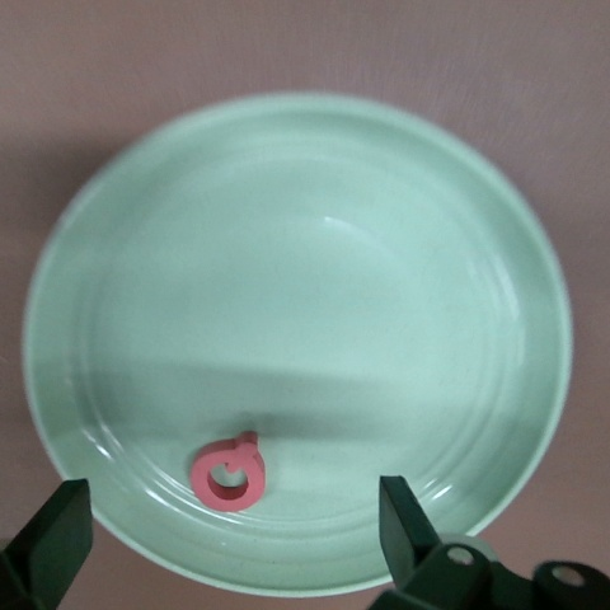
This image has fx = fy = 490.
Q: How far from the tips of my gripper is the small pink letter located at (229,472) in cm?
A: ~4.4 cm
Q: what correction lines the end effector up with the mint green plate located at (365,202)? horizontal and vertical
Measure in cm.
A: 4.7 cm to the right; 9.5 cm up
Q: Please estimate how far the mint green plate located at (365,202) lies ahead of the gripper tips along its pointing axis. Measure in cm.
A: ~2.8 cm
